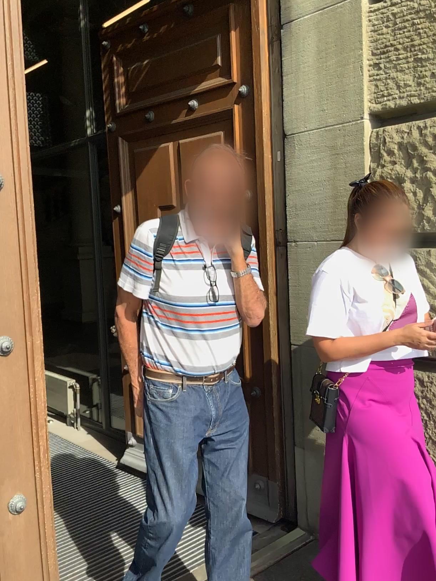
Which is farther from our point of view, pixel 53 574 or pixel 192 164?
pixel 192 164

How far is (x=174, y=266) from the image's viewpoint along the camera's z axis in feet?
6.32

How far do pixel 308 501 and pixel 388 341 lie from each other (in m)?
1.21

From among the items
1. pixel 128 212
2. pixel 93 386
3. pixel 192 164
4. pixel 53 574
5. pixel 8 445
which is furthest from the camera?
pixel 93 386

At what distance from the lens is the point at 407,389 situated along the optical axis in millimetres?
2031

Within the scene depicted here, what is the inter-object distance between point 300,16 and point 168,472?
2043 millimetres

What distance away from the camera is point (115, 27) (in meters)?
3.43

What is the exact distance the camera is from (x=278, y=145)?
2762 mm

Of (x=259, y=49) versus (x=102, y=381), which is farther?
(x=102, y=381)

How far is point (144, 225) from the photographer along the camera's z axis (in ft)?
6.29

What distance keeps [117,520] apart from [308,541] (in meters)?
1.04

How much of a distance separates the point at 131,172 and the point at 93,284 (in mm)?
1293

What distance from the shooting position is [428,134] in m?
2.22

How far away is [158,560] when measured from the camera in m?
2.07

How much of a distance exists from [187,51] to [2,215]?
1.79 m

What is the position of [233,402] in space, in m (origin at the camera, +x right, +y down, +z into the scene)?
(0.06, 0.42, 2.16)

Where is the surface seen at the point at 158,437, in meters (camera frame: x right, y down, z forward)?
(-0.21, 0.50, 1.97)

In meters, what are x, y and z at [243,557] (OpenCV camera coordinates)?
(0.10, 1.00, 2.16)

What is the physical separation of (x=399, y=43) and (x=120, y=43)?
1.83m

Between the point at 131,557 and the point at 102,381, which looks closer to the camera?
the point at 131,557

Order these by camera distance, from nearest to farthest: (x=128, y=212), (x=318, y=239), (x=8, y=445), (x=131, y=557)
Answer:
(x=8, y=445)
(x=131, y=557)
(x=318, y=239)
(x=128, y=212)

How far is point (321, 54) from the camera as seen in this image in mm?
2515

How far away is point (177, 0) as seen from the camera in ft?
10.1
